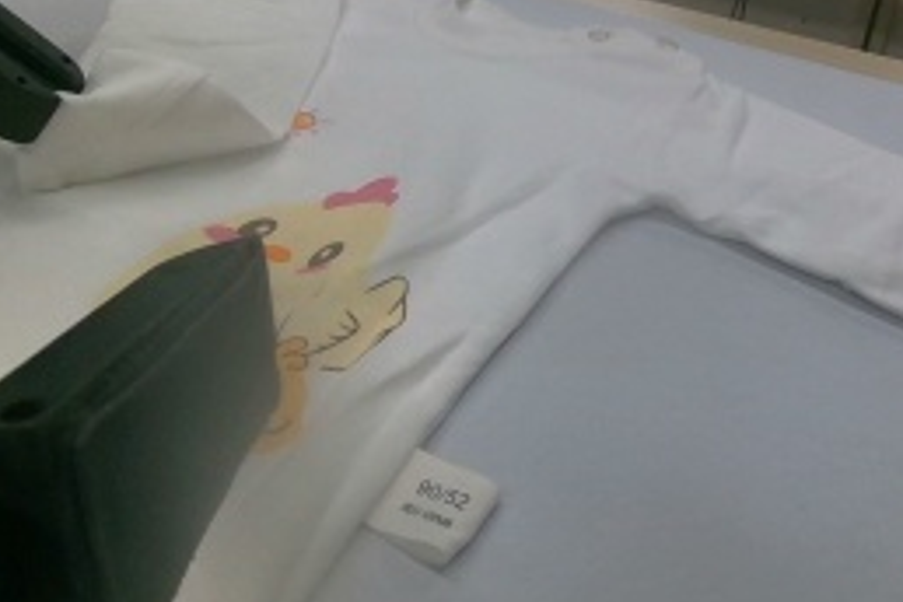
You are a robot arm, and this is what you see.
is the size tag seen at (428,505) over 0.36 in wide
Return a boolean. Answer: True
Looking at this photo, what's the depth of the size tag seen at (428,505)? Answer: Estimated at 16.8 cm.
